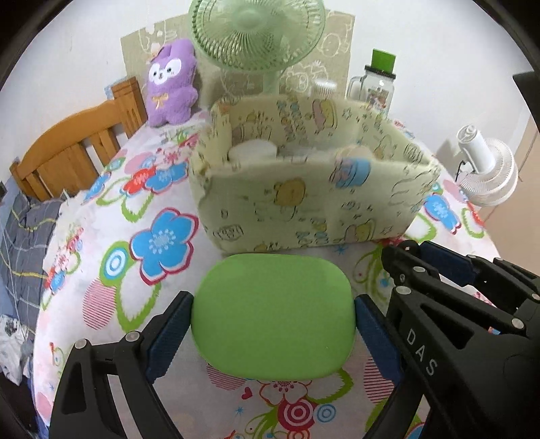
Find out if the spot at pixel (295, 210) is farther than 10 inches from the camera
Nope.

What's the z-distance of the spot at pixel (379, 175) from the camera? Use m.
The depth is 0.123 meters.

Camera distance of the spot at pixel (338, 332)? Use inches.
The spot at pixel (338, 332) sits about 3.8 inches away.

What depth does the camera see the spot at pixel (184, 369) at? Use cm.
Maybe 13.1 centimeters.

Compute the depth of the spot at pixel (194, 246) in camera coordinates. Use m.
The camera is 0.201 meters from the spot at pixel (194, 246).

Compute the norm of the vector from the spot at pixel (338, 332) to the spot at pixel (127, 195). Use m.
Close to 0.318 meters.

